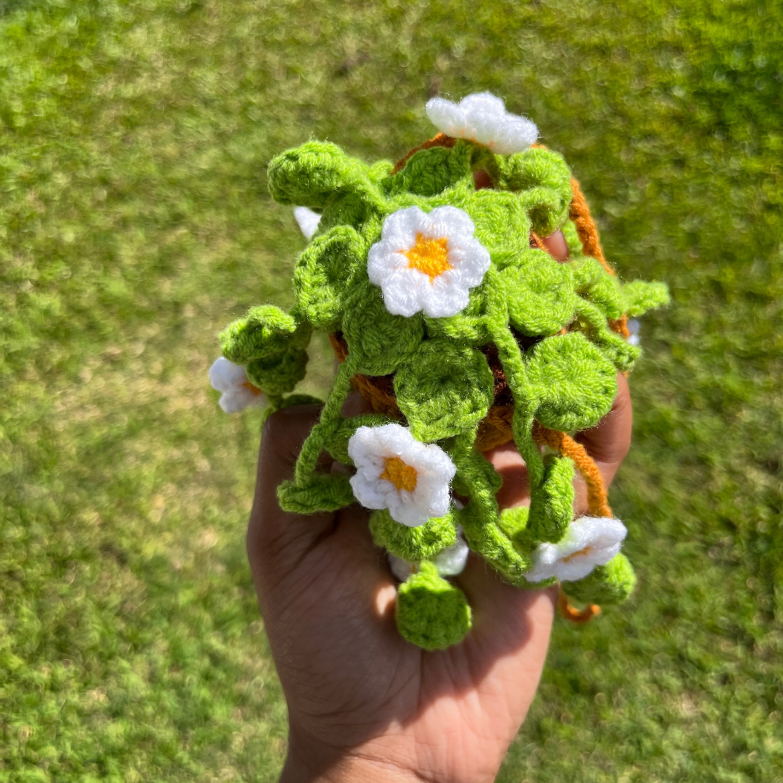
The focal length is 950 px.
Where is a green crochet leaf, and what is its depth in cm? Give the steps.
Location: (316, 175)
Edges: (267, 177), (368, 173)
Apparent size = √((368 - 267)² + (177 - 173)²) = 101 px
True size ≈ 3.1 cm
Distance = focal length × true size / apparent size = 950 × 3.1 / 101 = 29.2 cm
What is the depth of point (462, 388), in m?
0.28
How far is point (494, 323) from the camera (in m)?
0.28
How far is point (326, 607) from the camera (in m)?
0.35
